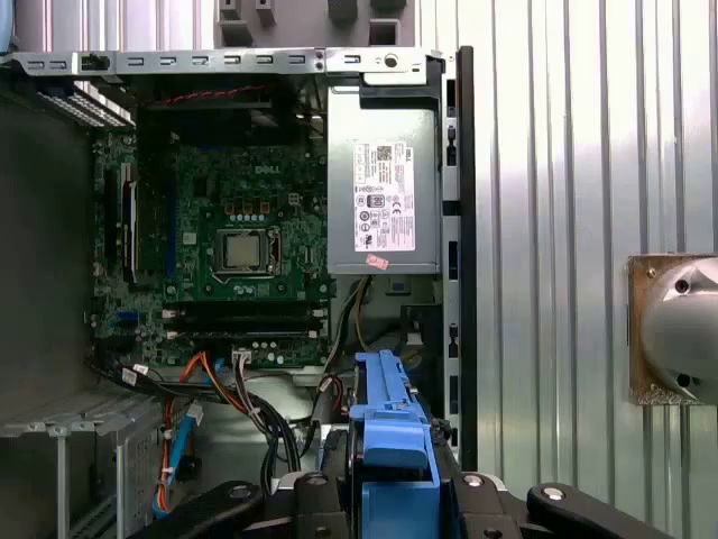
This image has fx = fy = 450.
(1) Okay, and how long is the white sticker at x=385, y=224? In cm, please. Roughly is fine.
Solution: 8 cm
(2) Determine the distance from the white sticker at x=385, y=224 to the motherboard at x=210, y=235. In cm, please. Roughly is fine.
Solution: 22 cm
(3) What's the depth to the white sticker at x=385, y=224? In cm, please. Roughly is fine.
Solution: 32 cm
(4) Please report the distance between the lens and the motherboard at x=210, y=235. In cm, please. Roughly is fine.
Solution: 46 cm
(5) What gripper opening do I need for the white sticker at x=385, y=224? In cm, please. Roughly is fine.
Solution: 4 cm
